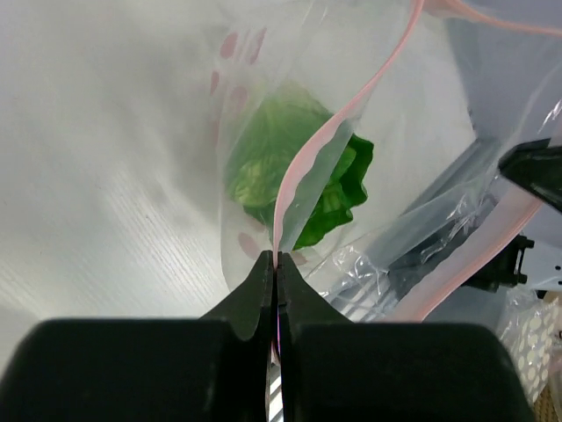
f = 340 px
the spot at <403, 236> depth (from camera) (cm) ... 54.2
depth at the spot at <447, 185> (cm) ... 60.7
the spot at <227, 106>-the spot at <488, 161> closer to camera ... spot at <227, 106>
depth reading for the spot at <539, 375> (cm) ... 79.3
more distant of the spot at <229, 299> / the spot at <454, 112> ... spot at <454, 112>
